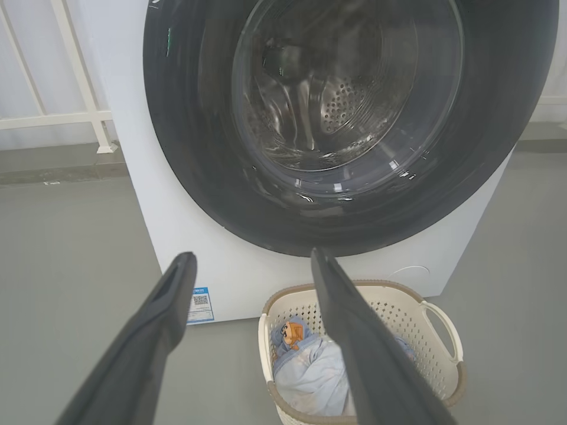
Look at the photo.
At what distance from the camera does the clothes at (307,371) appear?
About 0.458 m
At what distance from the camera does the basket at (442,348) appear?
About 0.465 m
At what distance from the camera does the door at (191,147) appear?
About 0.347 m
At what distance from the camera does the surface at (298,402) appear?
About 0.451 m
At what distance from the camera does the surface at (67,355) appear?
About 0.529 m
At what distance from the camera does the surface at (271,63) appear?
About 0.374 m
